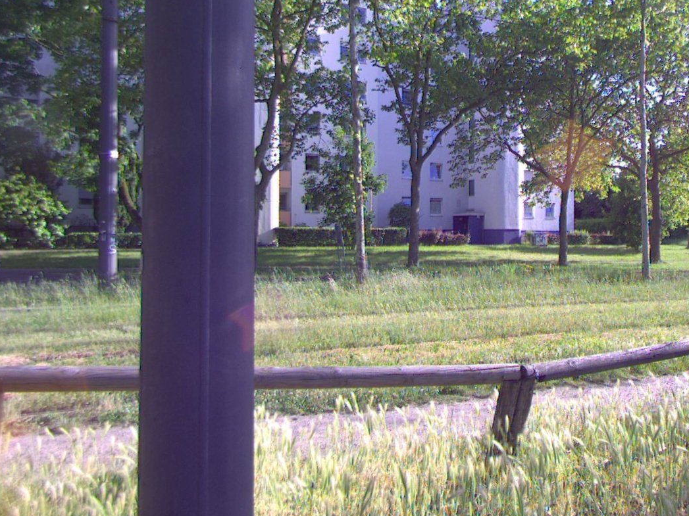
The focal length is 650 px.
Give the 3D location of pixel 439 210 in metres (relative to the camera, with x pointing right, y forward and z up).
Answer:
(7.81, 52.54, 3.70)

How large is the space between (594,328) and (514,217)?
143 ft

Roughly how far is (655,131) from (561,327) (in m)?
31.5

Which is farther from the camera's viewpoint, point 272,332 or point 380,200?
point 380,200

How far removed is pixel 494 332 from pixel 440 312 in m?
1.16

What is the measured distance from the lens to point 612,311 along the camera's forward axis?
9647mm

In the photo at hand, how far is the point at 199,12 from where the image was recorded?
6.19ft

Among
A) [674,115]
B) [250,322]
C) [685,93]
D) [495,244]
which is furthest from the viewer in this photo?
[495,244]

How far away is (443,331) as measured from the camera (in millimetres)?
8683

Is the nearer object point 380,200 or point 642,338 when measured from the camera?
point 642,338

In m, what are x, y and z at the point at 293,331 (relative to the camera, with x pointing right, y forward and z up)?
(-0.60, 8.40, -0.89)

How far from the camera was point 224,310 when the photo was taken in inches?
446

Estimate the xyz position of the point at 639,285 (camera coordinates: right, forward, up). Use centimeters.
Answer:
(685, 1429, -65)

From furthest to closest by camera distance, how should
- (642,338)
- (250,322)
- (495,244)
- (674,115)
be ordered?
(495,244), (674,115), (250,322), (642,338)

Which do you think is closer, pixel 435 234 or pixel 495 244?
pixel 495 244

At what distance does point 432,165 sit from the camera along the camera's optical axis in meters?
54.0

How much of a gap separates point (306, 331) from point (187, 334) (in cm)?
140

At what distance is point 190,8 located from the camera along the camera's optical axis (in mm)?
1921

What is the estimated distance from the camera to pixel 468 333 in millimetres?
8277

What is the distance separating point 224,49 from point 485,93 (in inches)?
1125

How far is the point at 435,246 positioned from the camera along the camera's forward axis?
125 feet

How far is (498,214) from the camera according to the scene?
5021 cm

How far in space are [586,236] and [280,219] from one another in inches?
1047
